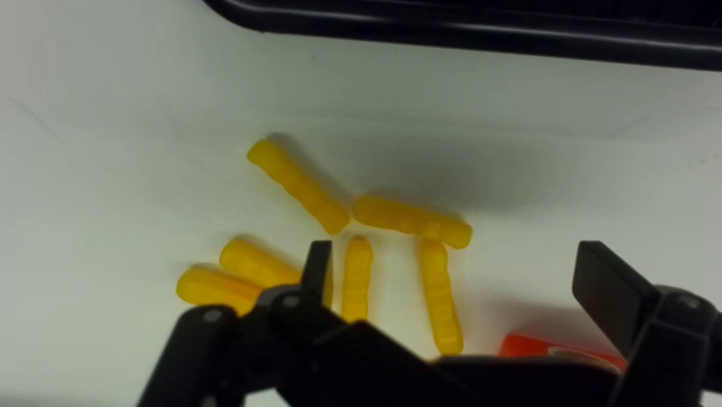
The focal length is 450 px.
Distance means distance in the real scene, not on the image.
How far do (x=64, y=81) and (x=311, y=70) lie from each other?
110 millimetres

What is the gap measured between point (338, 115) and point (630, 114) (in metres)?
0.13

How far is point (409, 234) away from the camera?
0.682 ft

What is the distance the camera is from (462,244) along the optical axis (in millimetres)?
201

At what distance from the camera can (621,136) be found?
0.20m

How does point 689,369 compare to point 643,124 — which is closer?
point 689,369

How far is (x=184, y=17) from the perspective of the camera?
193mm

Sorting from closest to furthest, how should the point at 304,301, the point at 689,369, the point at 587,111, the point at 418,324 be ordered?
1. the point at 689,369
2. the point at 304,301
3. the point at 587,111
4. the point at 418,324

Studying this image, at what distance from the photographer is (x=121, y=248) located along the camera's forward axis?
0.701 feet

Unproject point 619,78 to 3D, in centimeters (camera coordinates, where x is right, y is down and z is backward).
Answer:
(11.1, -5.4, -19.3)

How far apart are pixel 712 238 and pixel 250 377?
21.3 cm

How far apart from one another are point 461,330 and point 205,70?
0.554 ft

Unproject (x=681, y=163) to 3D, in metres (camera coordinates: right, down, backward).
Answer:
(0.143, -0.018, -0.201)

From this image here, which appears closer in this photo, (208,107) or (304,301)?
(304,301)

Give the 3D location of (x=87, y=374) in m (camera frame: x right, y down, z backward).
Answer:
(-0.138, 0.087, -0.228)

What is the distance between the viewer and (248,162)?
0.667 ft

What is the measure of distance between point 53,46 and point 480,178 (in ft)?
0.65

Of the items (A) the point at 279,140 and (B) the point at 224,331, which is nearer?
(B) the point at 224,331

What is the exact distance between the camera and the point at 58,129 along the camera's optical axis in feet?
0.67

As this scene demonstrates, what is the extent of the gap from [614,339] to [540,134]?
0.316ft

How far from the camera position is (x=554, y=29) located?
0.533 feet

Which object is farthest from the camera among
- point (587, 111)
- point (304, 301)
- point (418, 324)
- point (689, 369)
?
point (418, 324)

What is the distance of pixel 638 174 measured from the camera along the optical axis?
7.95 inches
